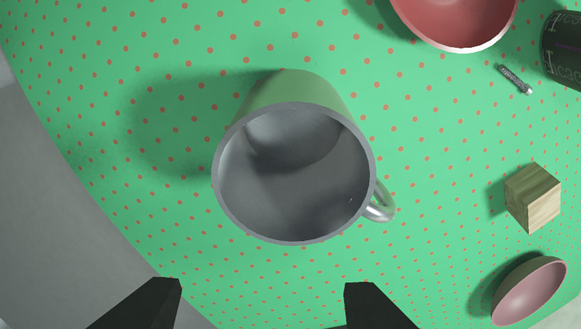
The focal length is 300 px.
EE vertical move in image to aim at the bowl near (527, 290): Down.
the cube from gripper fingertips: 23.9cm.
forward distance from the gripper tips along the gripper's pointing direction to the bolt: 12.9cm.
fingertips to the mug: 13.6cm.
